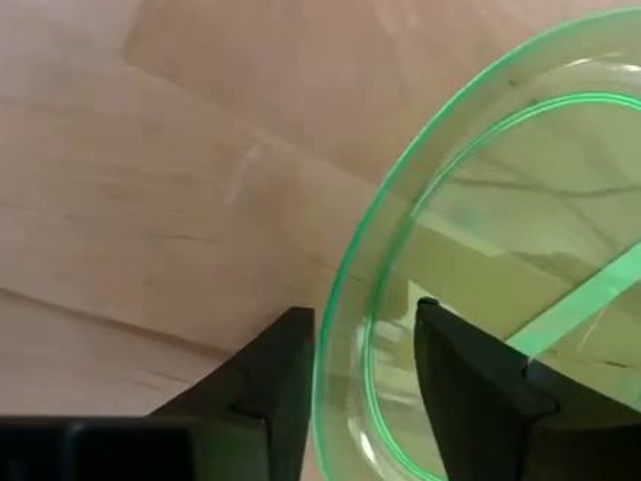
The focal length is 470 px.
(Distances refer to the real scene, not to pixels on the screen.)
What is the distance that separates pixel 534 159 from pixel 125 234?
9.6 cm

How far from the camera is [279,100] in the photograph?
0.097 meters

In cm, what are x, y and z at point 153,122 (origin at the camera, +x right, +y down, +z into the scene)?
(-3.2, -2.3, 9.0)

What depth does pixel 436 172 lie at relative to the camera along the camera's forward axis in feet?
0.352

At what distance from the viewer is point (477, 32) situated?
0.103 m

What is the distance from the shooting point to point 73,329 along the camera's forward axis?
0.095 m

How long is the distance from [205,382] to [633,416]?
0.184 feet

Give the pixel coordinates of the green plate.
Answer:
(560, 249)

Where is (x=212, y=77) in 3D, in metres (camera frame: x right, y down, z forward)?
(-0.021, -0.032, 0.091)

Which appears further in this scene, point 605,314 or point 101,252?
point 605,314

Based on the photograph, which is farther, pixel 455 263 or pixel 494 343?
pixel 455 263

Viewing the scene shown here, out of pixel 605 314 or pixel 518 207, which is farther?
pixel 605 314

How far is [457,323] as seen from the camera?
9.2cm

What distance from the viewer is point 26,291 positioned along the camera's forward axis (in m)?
0.090

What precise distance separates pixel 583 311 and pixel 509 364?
0.259 ft

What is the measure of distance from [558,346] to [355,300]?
69mm

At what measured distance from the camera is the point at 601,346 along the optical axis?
0.144m

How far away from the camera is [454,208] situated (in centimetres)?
11.1
